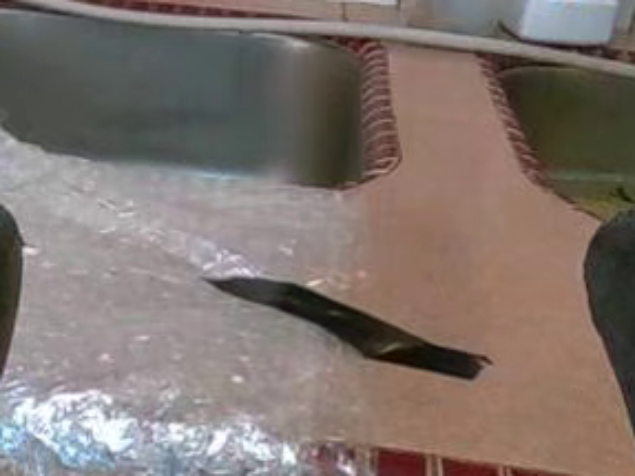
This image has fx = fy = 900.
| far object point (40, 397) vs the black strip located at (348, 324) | The black strip located at (348, 324). |
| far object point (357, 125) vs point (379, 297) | Point (357, 125). |
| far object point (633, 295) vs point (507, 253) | Point (507, 253). |
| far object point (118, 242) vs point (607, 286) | Point (118, 242). |
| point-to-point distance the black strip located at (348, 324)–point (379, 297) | 3 centimetres. |
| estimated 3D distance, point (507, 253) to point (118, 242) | 16 centimetres. |
